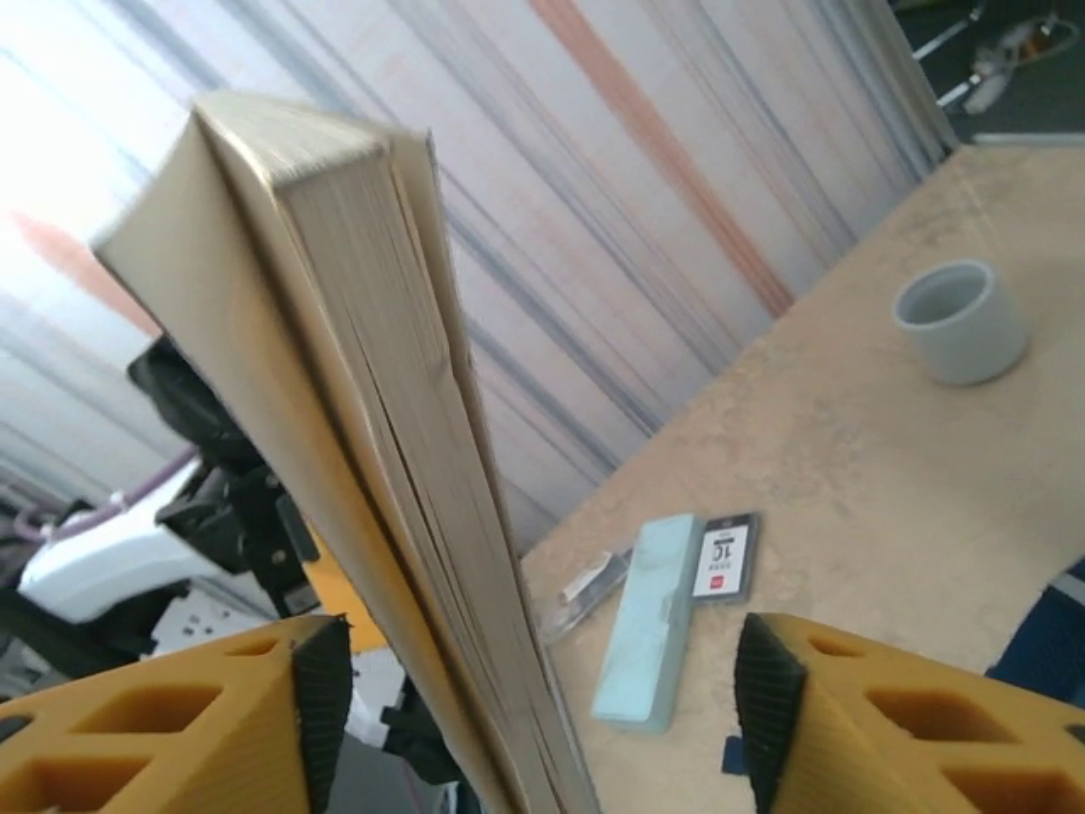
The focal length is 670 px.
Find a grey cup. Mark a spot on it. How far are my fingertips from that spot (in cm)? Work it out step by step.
Where the fingertips would meet: pixel (552, 657), depth: about 9.4 cm
Grey cup: pixel (958, 314), depth: about 48.1 cm
Forward = object depth - fingertip depth = 48.1 - 9.4 = 38.7 cm
Right of the fingertips: about 30.2 cm
Down from the fingertips: about -10.2 cm
Distance = sqrt(forward^2 + right^2 + down^2) = sqrt(38.7^2 + 30.2^2 + (-10.2)^2) = 50.1 cm
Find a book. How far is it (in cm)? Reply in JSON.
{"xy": [344, 414], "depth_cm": 7.2}
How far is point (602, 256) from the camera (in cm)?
75.7
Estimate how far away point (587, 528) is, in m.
0.765
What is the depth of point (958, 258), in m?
0.619
